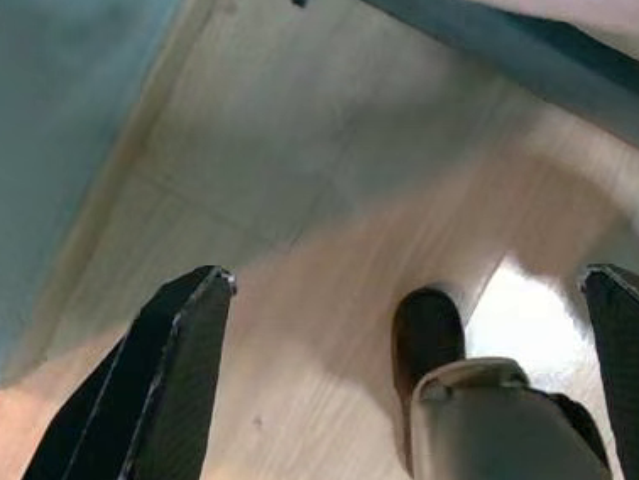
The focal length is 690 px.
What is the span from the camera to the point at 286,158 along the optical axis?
67.3 cm

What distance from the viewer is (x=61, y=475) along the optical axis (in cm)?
7.2

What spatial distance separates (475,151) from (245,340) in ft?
0.95

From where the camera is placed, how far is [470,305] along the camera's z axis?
664 mm

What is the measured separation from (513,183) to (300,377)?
0.912ft

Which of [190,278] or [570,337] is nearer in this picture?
[190,278]

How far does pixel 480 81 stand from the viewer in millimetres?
645

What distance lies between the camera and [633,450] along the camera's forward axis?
9.4 centimetres

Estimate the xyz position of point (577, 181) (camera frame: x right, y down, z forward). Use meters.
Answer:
(0.248, -0.056, 0.645)

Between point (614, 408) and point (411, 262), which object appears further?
point (411, 262)

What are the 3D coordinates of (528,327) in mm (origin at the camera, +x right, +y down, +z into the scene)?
(202, 84, 664)

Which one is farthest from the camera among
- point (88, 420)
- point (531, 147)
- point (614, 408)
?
point (531, 147)

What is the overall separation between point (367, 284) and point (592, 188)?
0.773ft

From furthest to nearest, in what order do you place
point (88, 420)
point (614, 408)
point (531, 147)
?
1. point (531, 147)
2. point (614, 408)
3. point (88, 420)

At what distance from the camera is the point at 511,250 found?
656 mm

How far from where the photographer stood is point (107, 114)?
1.909 ft

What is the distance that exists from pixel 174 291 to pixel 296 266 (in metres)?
0.58

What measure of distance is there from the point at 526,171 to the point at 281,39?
0.879ft

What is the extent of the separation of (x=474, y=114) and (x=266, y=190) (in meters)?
0.21

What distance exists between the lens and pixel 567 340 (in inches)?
26.04

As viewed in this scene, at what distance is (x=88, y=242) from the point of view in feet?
2.26

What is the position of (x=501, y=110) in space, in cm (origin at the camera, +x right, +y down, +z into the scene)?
(17.5, -12.5, 64.6)

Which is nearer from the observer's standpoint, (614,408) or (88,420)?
(88,420)
